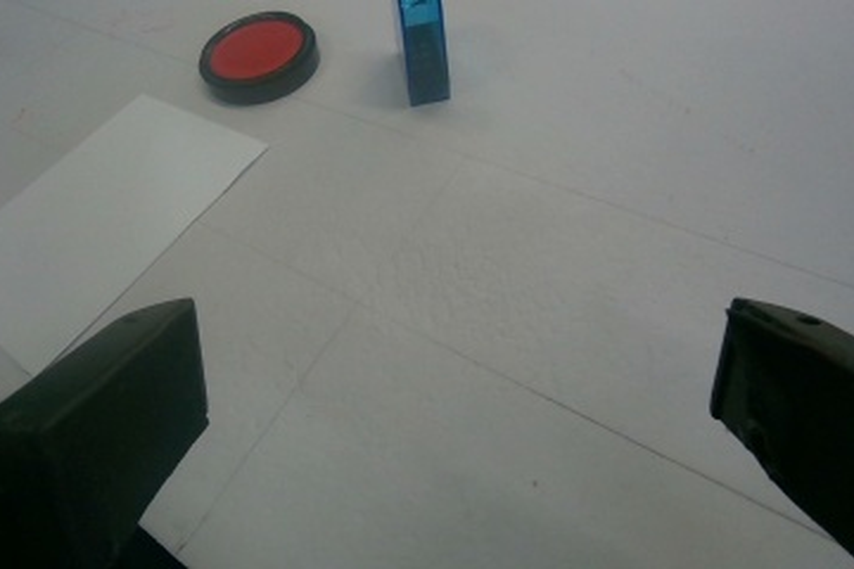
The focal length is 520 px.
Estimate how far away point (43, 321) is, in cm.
22.7
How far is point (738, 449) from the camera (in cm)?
16.5
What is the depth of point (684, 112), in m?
0.244
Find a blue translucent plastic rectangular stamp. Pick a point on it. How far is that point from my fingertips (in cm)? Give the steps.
Where the fingertips would meet: at (450, 313), depth ≈ 11.2 cm
Blue translucent plastic rectangular stamp: at (425, 65), depth ≈ 25.1 cm
Forward = object depth - fingertip depth = 25.1 - 11.2 = 13.9 cm
Right of the fingertips ≈ -0.1 cm
Down from the fingertips ≈ -11.3 cm
Straight-line distance = √(forward² + right² + down²) = √(13.9² + (-0.1)² + (-11.3)²) = 17.9 cm
